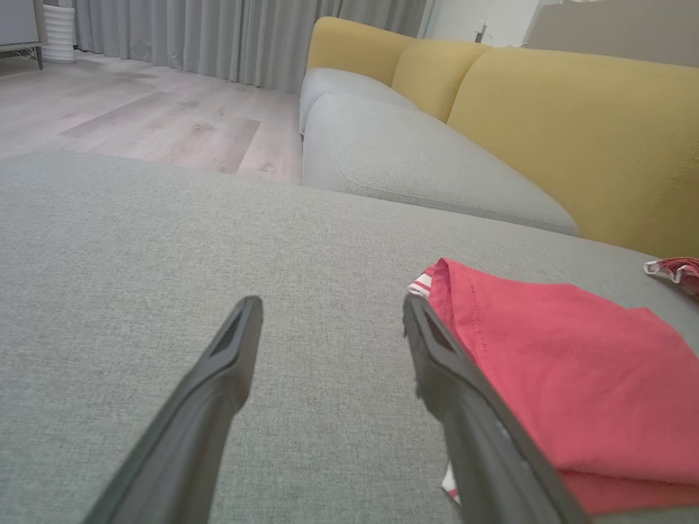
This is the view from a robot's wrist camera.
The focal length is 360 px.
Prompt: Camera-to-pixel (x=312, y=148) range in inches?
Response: 42 inches

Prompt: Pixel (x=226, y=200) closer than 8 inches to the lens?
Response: nope

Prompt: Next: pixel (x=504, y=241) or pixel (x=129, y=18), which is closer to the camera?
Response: pixel (x=504, y=241)

